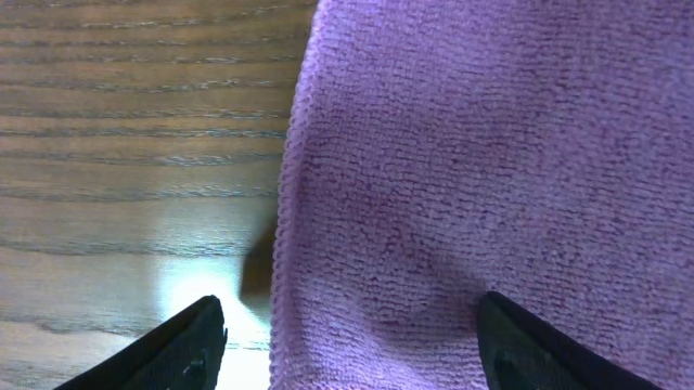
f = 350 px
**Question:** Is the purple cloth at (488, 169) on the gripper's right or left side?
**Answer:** Right

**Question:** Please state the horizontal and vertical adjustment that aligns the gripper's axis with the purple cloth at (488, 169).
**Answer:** Right 0.037 m and up 0.040 m

